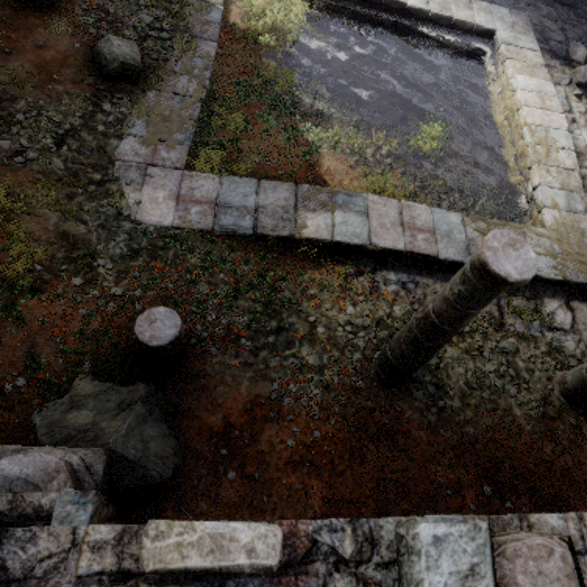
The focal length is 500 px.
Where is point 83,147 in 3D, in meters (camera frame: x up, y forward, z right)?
(2.51, 9.04, -3.48)

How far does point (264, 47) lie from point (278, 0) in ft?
6.47

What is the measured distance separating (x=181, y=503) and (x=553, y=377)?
256 inches

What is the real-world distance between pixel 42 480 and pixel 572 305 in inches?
363

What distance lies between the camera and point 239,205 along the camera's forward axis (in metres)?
9.03

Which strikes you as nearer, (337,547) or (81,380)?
(337,547)

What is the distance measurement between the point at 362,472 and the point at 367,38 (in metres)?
11.1

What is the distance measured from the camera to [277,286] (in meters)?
8.45

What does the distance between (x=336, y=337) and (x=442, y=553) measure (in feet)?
18.3

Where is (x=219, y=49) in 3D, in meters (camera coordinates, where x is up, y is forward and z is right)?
(5.43, 11.23, -1.56)

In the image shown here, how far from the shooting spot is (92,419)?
6.76 m

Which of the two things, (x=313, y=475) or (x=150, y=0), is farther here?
(x=150, y=0)

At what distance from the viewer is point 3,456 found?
5.67 meters

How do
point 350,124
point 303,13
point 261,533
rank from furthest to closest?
1. point 303,13
2. point 350,124
3. point 261,533

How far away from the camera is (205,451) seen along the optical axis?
6929 mm

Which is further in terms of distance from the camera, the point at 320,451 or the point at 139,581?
the point at 320,451

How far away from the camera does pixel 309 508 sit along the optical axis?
6.77 m

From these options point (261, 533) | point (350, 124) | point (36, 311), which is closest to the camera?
point (261, 533)

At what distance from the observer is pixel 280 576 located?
2.78m

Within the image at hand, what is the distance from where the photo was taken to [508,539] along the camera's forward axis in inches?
113

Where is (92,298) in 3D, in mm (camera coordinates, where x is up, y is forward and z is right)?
(-60, 7794, -2841)

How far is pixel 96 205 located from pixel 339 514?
6.07 metres

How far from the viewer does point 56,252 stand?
8.05 m
